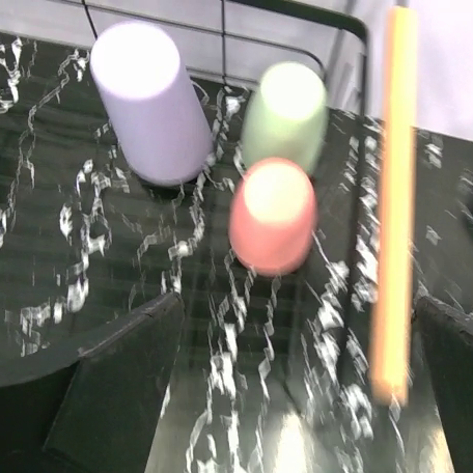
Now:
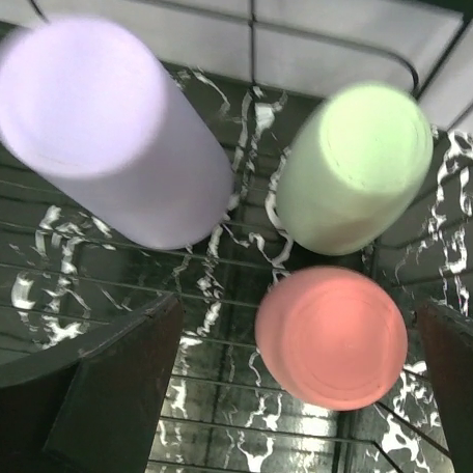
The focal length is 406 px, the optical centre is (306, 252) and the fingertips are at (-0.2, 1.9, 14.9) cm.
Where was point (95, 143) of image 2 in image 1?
[136, 82]
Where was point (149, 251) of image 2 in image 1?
[155, 188]
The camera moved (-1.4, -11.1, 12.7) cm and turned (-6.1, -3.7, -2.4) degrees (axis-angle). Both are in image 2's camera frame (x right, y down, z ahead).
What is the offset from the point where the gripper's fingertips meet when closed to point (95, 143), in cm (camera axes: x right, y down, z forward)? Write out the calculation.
Match in image 1: (136, 82)
Lens distortion: small
Without the rotation = (136, 82) rotated by (6.1, 3.7, 2.4) degrees = (166, 27)
Shift in y = 27 - 143 = -116 px
Pixels from centre = 27 - 252 = -225 px
Depth = (focal length * move down - pixels from centre * move ahead) / shift = (406 * (-11.1) - (-225) * 12.7) / (-116) = (-4506.6 - (-2857.5)) / (-116) = -1649.1 / (-116) = 14.2 cm
Right of the camera = (x - centre x) * depth / focal length = (95 - 306) * 14.2 / 406 = -7.4 cm
Down from the camera = (y - centre y) * depth / focal length = (143 - 252) * 14.2 / 406 = -3.8 cm
From the fingertips = (right, down, depth) - fingertips = (-7.4, -3.8, 14.2) - (-0.2, 1.9, 14.9) = (-7.2, -5.7, -0.7) cm
Between the fingers? no
